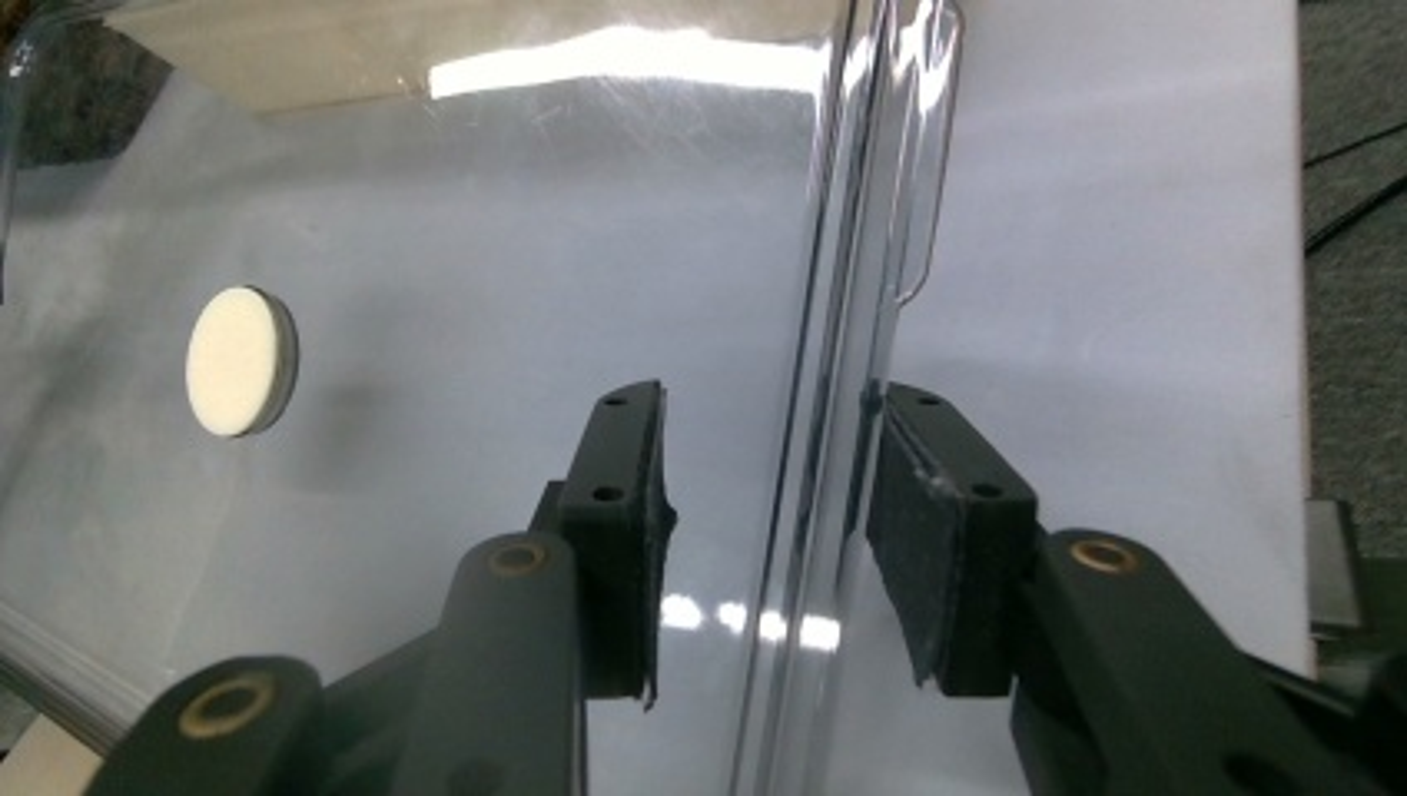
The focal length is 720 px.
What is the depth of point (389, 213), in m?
0.221
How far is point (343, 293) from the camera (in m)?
0.221
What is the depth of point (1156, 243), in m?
0.124
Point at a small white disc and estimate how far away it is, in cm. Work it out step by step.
Location: (240, 356)
Endpoints: (242, 290), (242, 432)
Size in the image = 432 − 290 = 142 px
Real size ≈ 3.4 cm
Distance = focal length × real size ÷ size in the image = 720 × 3.4 ÷ 142 = 17.2 cm
